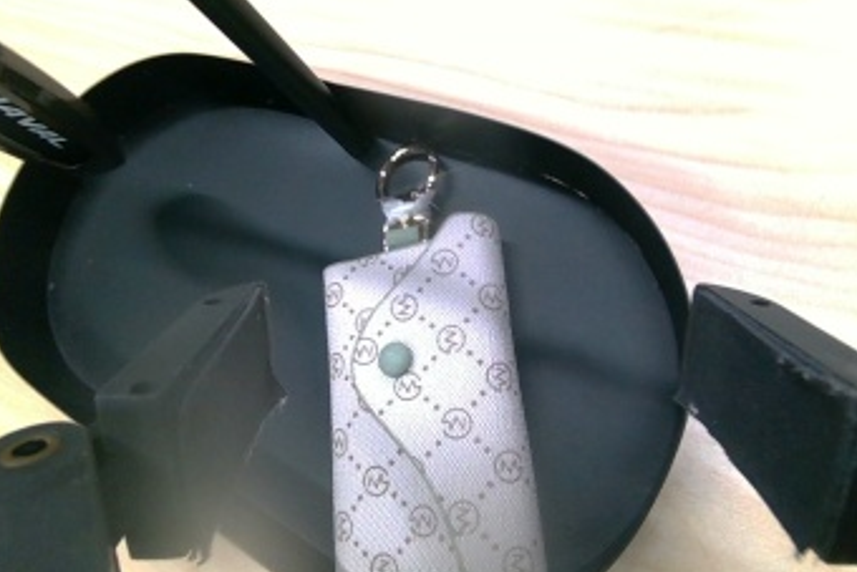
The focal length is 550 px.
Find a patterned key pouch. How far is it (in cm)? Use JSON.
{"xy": [432, 394], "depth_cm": 15.8}
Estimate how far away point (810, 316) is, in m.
0.16
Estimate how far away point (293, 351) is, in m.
0.21
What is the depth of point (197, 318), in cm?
8.5
